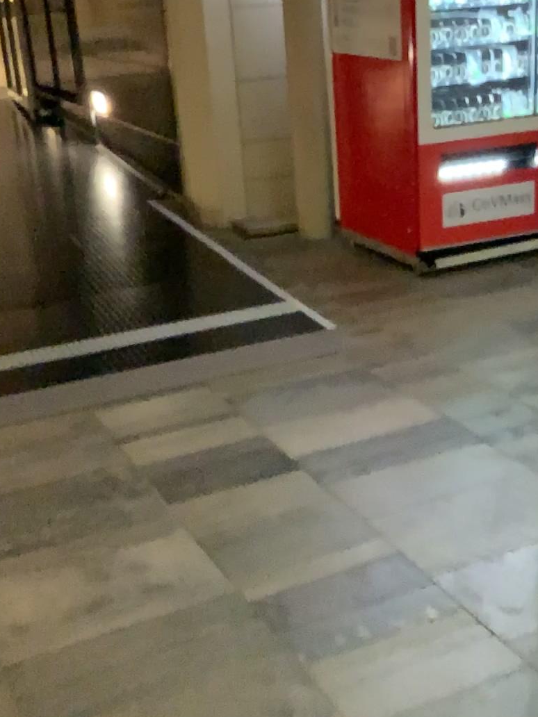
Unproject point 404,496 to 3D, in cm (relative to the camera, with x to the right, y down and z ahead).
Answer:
(41, 41, 332)

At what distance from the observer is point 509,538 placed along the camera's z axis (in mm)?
3029

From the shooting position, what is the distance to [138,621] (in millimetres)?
2813

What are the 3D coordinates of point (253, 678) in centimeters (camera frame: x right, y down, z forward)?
(-3, 73, 255)

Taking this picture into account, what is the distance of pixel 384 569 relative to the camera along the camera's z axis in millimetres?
2943

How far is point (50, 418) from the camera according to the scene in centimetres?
414

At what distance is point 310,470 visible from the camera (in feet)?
11.6

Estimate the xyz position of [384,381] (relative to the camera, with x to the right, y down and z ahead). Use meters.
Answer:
(0.43, 0.09, 4.20)

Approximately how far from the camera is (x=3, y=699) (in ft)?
8.37

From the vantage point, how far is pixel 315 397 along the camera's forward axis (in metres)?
4.11

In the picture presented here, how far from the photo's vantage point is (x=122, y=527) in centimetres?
330

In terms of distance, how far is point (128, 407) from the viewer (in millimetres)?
4174
